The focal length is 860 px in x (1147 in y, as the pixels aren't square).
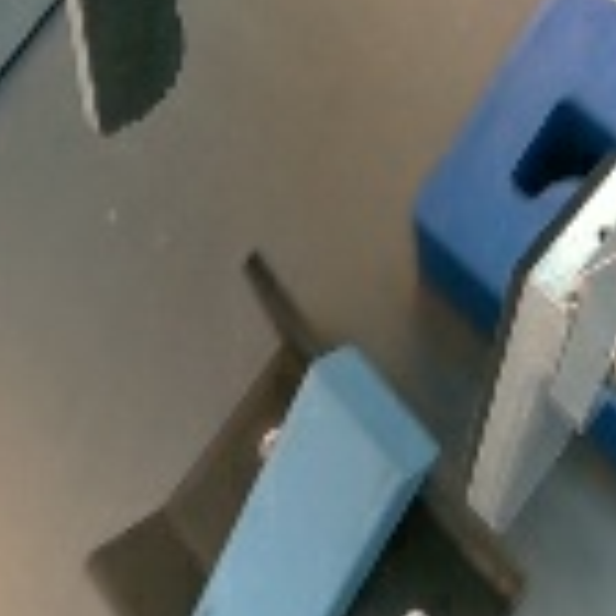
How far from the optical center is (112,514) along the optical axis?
35.3cm

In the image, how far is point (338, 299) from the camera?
359mm

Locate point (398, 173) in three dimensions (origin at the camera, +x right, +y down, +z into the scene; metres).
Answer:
(0.038, -0.042, 0.368)

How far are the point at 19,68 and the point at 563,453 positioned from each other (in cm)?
28.2

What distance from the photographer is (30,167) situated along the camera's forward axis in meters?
0.401

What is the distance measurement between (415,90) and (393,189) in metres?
0.035

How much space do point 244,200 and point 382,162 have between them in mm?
60

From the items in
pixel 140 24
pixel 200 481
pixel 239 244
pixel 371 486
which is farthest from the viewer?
pixel 239 244

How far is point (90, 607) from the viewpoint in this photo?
0.345 meters

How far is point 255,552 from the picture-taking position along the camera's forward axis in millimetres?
285

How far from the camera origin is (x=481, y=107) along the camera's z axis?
12.35 inches

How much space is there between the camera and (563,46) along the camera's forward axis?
0.314 m

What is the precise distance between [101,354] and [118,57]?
0.224 m

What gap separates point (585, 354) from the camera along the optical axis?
0.101 metres

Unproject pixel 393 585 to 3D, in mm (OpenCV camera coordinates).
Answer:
(32, 79, 320)

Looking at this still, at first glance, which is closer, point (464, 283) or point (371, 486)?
point (371, 486)

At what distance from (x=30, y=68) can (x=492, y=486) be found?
1.156ft

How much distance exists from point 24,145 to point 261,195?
0.388ft

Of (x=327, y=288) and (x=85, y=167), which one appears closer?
(x=327, y=288)

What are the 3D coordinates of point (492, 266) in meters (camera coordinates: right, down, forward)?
(0.062, -0.010, 0.299)

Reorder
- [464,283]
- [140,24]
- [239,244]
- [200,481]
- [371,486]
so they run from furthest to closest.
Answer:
[239,244] → [200,481] → [464,283] → [371,486] → [140,24]

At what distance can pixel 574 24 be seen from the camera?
0.315m

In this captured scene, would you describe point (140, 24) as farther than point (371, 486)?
No
